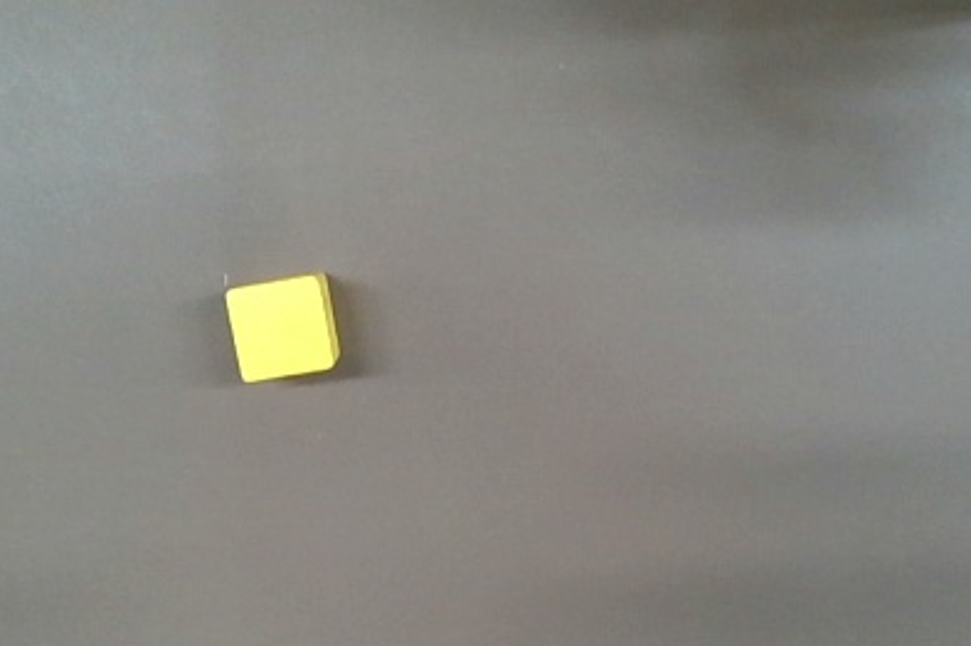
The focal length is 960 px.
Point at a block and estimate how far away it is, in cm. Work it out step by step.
Pixel: (284, 329)
Edges: (229, 337), (336, 321)
Size in the image = sqrt((336 - 229)^2 + (337 - 321)^2) = 108 px
Physical size ≈ 5.6 cm
Distance = focal length * physical size / size in the image = 960 * 5.6 / 108 = 49.8 cm
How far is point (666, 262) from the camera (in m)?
0.532
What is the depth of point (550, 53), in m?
0.506
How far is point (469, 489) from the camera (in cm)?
56.3
